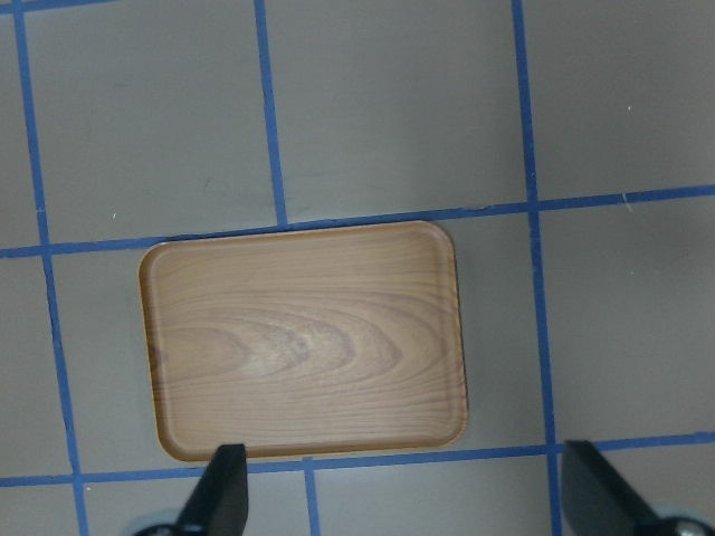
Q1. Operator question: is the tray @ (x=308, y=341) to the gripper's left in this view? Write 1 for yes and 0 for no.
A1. 1

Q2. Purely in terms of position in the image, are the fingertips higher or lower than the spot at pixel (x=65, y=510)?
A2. Higher.

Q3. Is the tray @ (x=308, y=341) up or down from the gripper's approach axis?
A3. Down.

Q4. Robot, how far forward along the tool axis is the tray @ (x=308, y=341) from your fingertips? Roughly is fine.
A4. 0.35 m.

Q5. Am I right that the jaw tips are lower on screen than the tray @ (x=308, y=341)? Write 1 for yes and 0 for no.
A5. 1.

